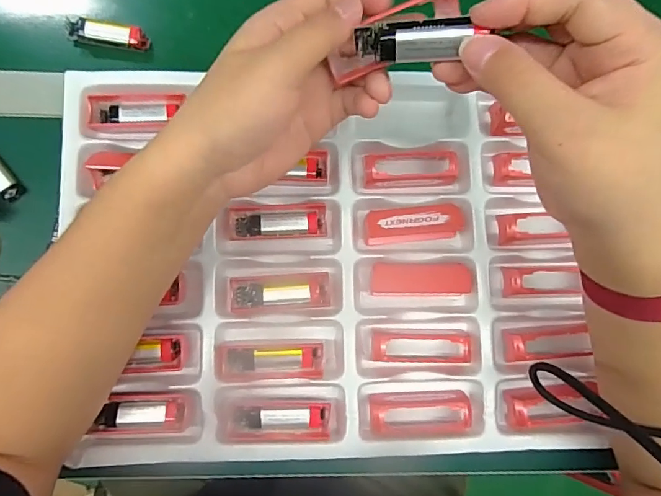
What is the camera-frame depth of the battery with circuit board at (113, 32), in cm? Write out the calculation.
Edge pixels: (66, 27), (149, 39)
Real size across the view ≈ 7.5 cm
Size in pixels = √((149 − 66)² + (39 − 27)²) = 84 px
Focal length ≈ 460 px
Depth = focal length × real size ÷ size in pixels = 460 × 7.5 ÷ 84 = 41.1 cm
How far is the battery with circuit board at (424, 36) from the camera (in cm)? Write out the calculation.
Edge pixels: (354, 43), (495, 32)
Real size across the view ≈ 7.1 cm
Size in pixels = √((495 − 354)² + (43 − 32)²) = 141 px
Depth = focal length × real size ÷ size in pixels = 460 × 7.1 ÷ 141 = 23.2 cm
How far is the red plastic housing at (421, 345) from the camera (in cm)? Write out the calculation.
Edge pixels: (370, 346), (472, 348)
Real size across the view ≈ 8.3 cm
Size in pixels = √((472 − 370)² + (348 − 346)²) = 102 px
Depth = focal length × real size ÷ size in pixels = 460 × 8.3 ÷ 102 = 37.4 cm
